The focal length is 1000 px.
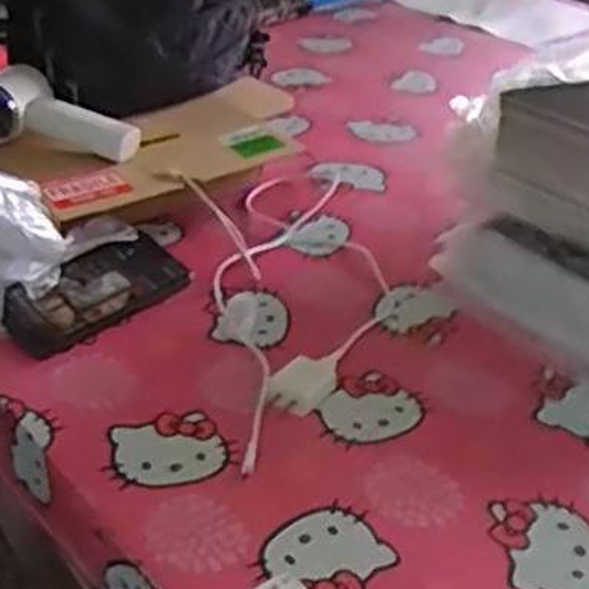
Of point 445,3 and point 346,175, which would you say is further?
point 445,3

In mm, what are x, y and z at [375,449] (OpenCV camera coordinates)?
(58, 112, 723)

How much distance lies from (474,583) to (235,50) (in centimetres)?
62.9

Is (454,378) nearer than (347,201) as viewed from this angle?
Yes

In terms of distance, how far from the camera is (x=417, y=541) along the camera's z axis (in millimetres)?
655

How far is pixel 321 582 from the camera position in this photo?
61.4 centimetres

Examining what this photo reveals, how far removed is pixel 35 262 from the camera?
0.824 m

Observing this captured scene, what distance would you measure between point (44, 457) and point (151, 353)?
0.129 meters

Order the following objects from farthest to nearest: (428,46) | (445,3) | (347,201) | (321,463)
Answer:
(445,3) > (428,46) > (347,201) > (321,463)

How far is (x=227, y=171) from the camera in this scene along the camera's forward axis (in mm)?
984

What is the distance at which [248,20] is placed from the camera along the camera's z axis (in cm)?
103.9

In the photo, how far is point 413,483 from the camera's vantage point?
0.694m

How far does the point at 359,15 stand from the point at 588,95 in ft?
2.578

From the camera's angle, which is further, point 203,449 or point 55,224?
point 55,224

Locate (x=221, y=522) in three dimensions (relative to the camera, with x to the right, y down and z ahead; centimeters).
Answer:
(-4.8, 14.9, 65.4)

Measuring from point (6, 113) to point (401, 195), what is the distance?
397mm

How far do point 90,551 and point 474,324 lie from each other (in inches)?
14.62

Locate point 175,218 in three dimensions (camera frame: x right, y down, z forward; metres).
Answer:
(-0.118, -0.075, 0.995)

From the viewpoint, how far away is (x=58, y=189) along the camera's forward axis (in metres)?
0.857

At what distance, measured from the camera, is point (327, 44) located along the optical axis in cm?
141.5

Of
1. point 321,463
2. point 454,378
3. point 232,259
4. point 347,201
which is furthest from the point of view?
point 347,201

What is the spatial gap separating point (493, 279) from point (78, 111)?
41.0 centimetres

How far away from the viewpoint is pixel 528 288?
83.7 centimetres
